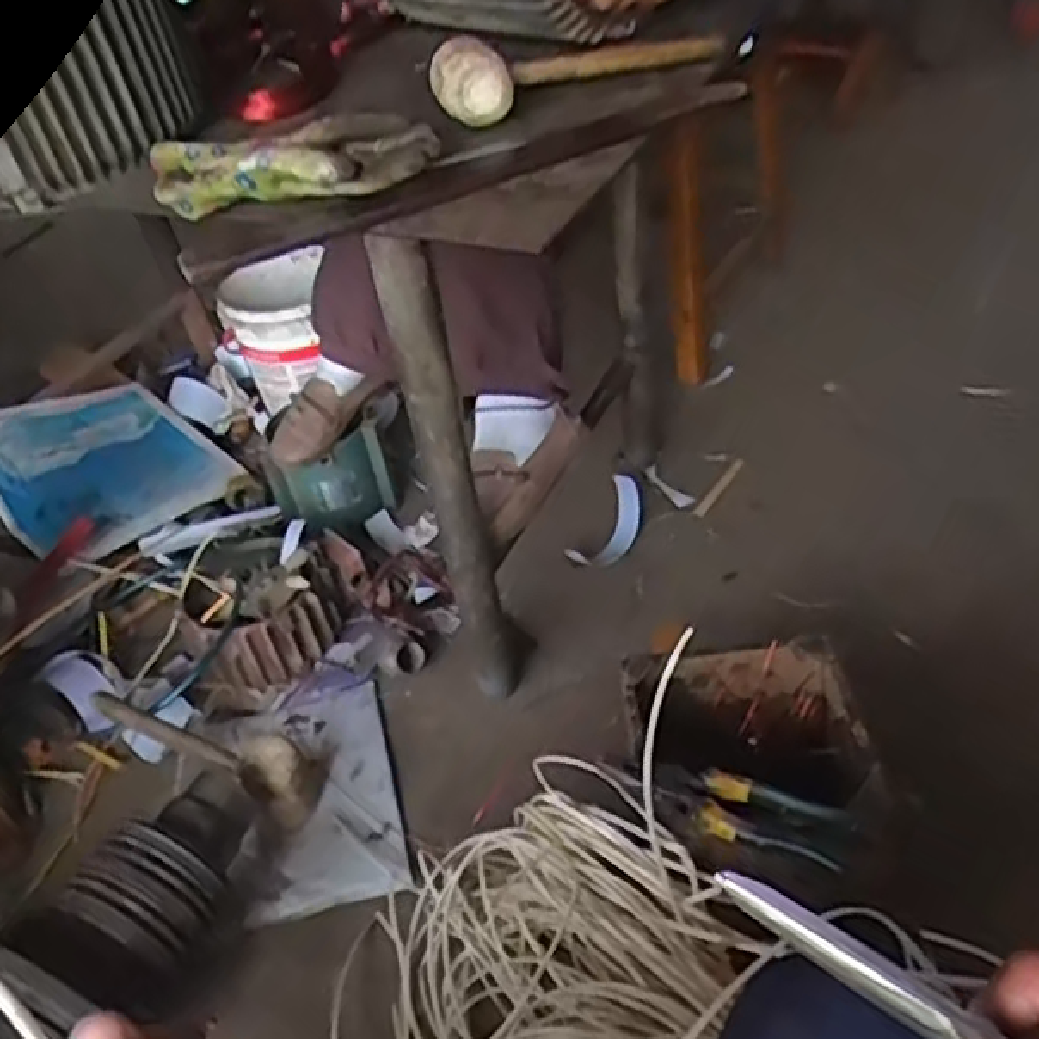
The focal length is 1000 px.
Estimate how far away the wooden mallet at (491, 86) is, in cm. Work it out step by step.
Opposite edges: (432, 52), (720, 54)
True size parallel to the image plane ≈ 25.0 cm
Apparent size = sqrt((720 - 432)^2 + (54 - 52)^2) = 288 px
Distance from the camera = focal length * true size / apparent size = 1000 * 25.0 / 288 = 86.8 cm
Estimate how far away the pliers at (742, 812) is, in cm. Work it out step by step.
Opposite edges: (655, 793), (849, 833)
True size parallel to the image plane ≈ 15.1 cm
Apparent size = sqrt((849 - 655)^2 + (833 - 793)^2) = 198 px
Distance from the camera = focal length * true size / apparent size = 1000 * 15.1 / 198 = 76.3 cm
